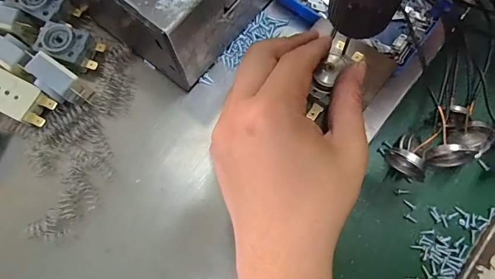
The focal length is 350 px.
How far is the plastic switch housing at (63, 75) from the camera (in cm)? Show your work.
Opposite edges: (29, 60), (90, 102)
True span ≈ 5.2 cm
Apparent span = √((90 − 29)² + (102 − 60)²) = 74 px
Distance from the camera = focal length × true span ÷ apparent span = 350 × 5.2 ÷ 74 = 24.6 cm
